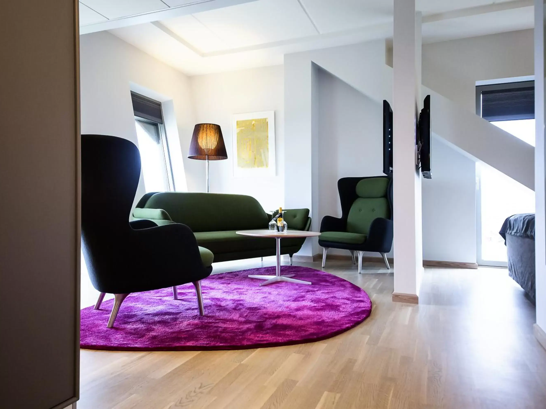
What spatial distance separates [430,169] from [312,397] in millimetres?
2320

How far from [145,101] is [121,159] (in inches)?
146

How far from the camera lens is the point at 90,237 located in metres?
2.07

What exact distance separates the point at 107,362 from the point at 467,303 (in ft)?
8.12

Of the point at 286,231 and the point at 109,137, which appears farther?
the point at 286,231

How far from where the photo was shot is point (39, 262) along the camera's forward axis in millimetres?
1069

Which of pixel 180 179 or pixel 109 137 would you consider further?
pixel 180 179

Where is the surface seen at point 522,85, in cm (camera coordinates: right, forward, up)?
(299, 462, 143)

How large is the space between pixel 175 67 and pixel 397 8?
3689mm

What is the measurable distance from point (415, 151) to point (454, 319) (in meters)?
1.28

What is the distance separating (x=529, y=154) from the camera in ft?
12.8

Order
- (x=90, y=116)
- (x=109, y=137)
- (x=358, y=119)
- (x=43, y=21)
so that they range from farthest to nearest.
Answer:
(x=358, y=119), (x=90, y=116), (x=109, y=137), (x=43, y=21)

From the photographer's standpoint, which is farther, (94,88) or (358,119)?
(358,119)

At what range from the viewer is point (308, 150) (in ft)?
16.8

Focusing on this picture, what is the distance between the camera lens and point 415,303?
2.88 metres

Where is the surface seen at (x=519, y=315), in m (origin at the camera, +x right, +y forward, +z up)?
(1.63, 2.55, -0.73)

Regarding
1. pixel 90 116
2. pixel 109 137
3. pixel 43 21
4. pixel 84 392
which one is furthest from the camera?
pixel 90 116

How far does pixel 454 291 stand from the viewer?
3.31 meters

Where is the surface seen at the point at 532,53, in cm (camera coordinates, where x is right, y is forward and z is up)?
(301, 447, 175)

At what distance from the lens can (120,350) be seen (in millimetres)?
1915

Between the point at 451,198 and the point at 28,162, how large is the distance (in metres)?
4.65

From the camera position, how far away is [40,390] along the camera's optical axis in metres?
1.06

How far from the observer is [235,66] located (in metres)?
5.68
